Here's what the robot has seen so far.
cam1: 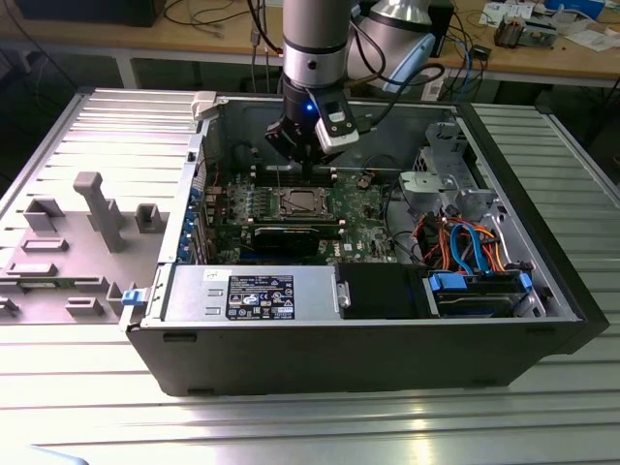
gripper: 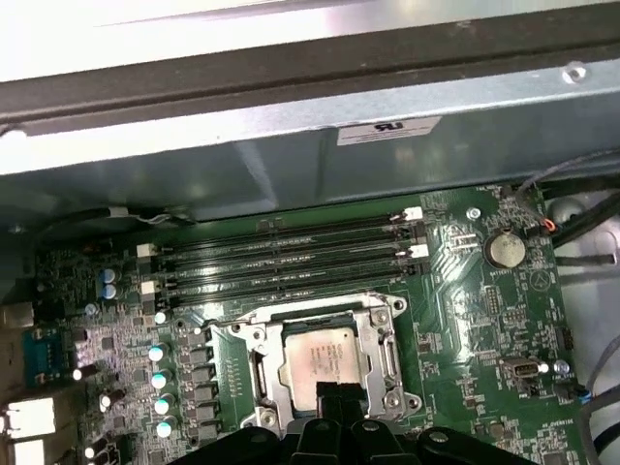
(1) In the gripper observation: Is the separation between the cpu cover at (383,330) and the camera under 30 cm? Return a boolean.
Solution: true
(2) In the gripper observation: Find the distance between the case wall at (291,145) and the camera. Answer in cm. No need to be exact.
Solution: 12 cm
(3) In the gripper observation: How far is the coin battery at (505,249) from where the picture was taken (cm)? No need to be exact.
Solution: 22 cm
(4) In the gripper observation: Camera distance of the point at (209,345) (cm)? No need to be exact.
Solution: 22 cm
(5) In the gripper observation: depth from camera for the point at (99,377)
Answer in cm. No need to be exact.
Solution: 22 cm
